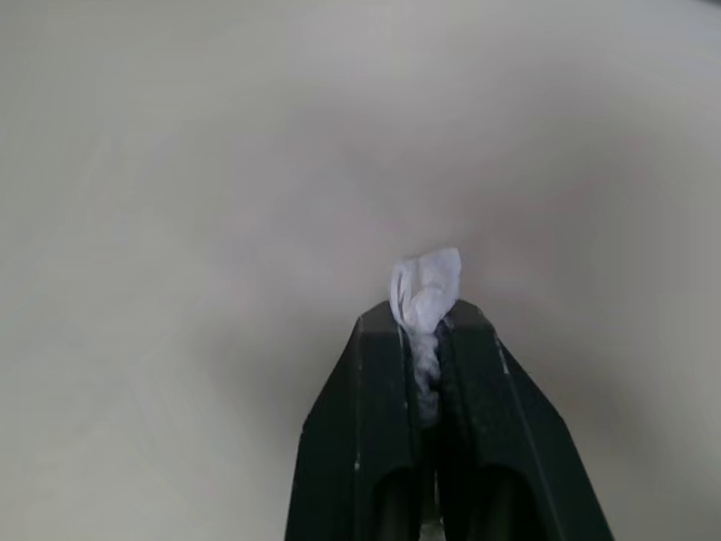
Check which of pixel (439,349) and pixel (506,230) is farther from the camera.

pixel (506,230)

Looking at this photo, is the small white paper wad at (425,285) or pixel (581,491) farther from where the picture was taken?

the small white paper wad at (425,285)

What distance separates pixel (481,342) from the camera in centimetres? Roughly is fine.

7 centimetres

